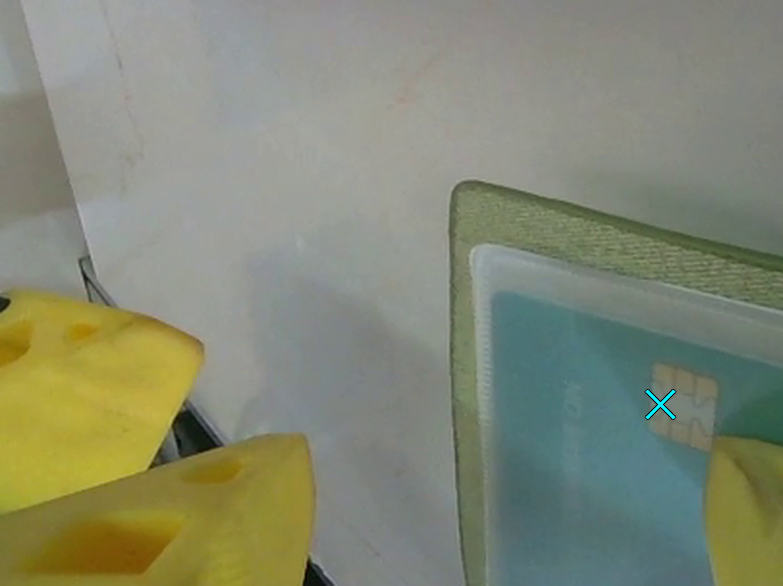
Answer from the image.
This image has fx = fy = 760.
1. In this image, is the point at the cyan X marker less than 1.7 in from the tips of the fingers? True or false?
True
